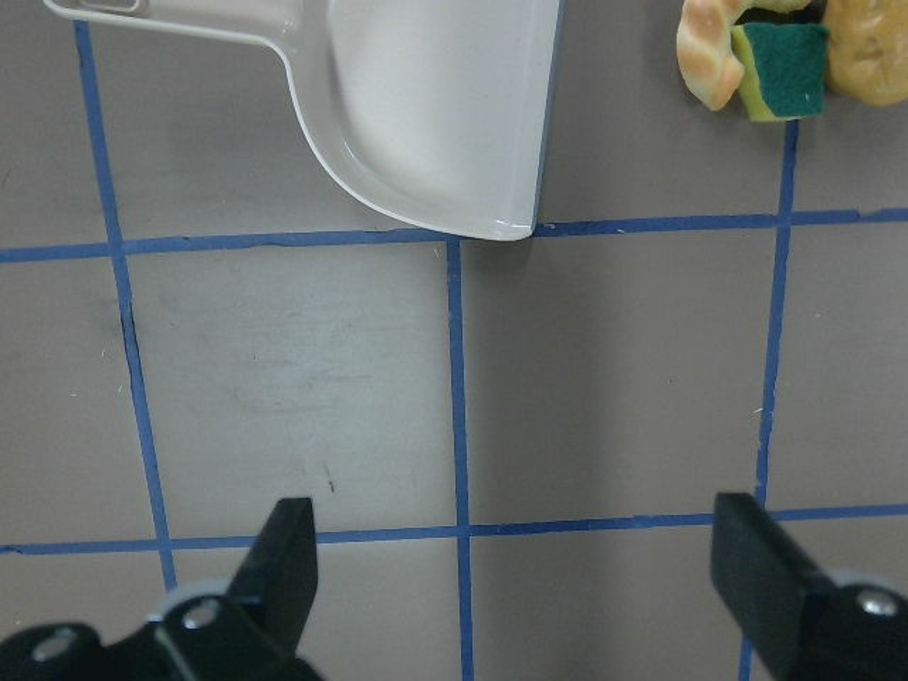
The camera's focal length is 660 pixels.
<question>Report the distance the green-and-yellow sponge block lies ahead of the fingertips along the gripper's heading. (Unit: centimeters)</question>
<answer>Around 30.9 cm</answer>
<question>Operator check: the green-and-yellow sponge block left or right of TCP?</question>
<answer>Right</answer>
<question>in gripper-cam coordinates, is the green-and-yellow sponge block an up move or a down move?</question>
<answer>Up</answer>
